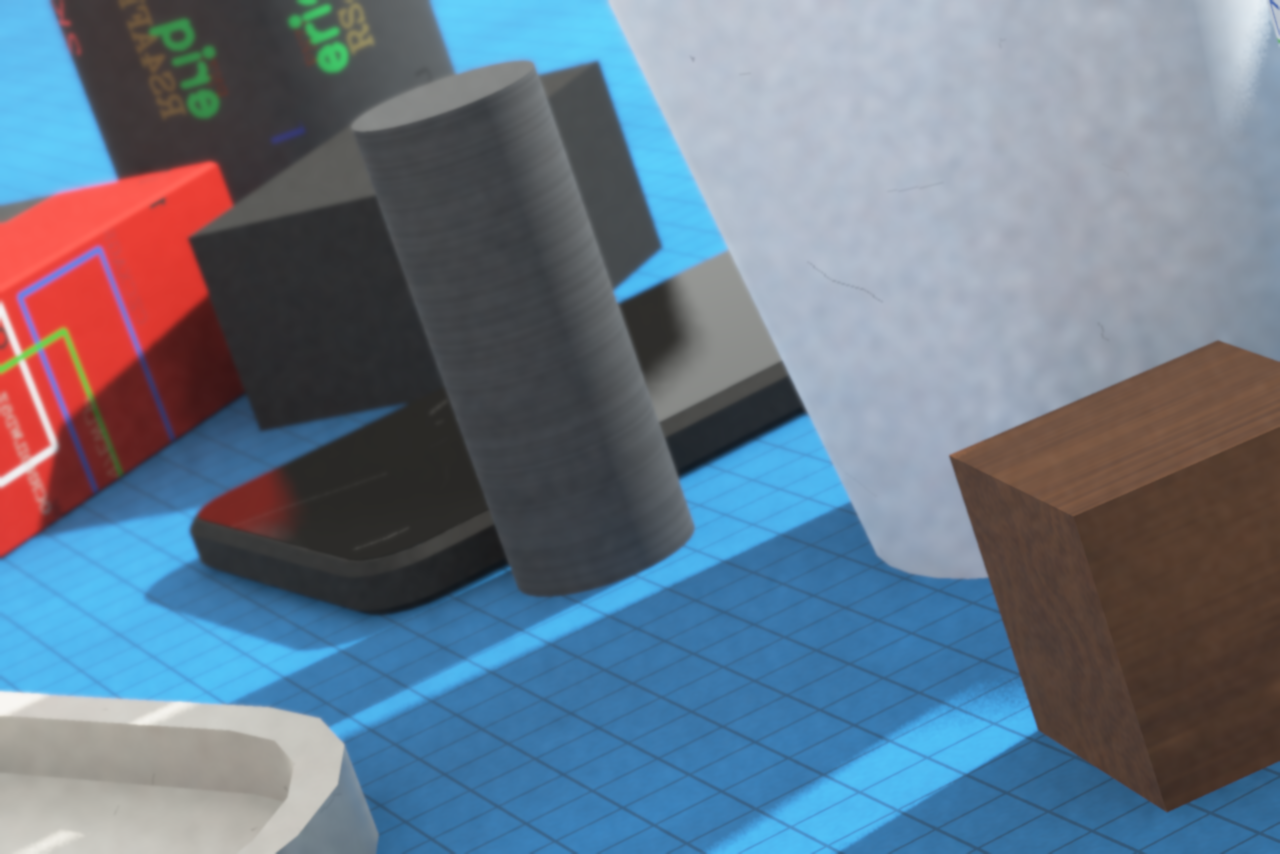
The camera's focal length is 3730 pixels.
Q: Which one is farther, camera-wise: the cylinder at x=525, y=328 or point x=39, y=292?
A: Point x=39, y=292
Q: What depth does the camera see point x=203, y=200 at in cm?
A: Roughly 64.4 centimetres
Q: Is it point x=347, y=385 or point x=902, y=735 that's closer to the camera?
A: Point x=902, y=735
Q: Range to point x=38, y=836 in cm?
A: Roughly 45.5 centimetres
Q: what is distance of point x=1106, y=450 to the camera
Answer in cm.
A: Roughly 36.8 centimetres
